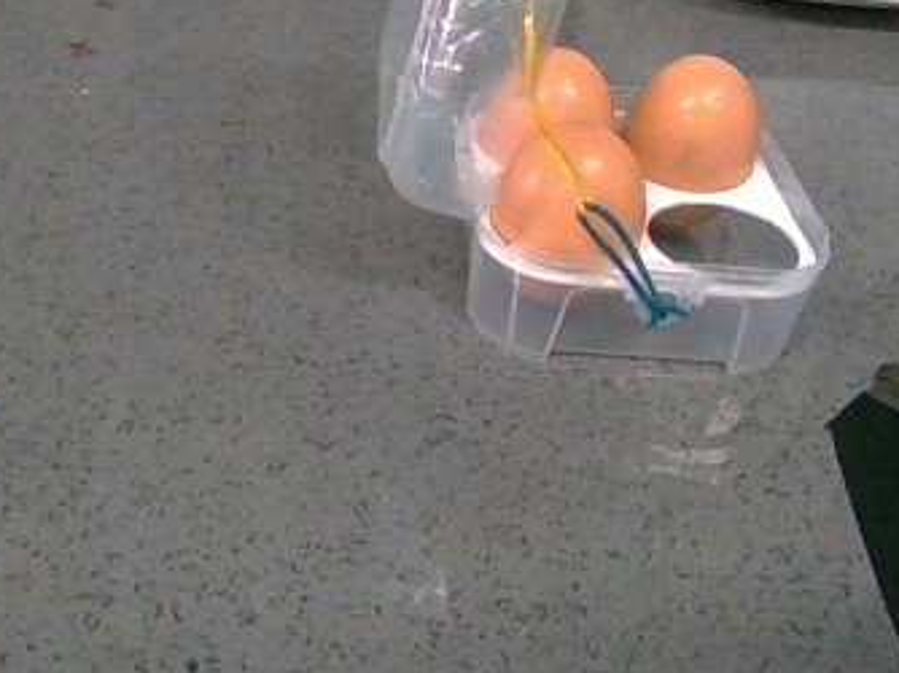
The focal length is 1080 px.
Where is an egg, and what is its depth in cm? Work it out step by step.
Location: (536, 200)
Endpoints: (503, 180), (644, 199)
Apparent span = √((644 - 503)² + (199 - 180)²) = 142 px
Actual span ≈ 3.9 cm
Depth = focal length × actual span / apparent span = 1080 × 3.9 / 142 = 29.7 cm
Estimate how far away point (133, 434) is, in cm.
27.6
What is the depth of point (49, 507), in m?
0.26
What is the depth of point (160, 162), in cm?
38.7
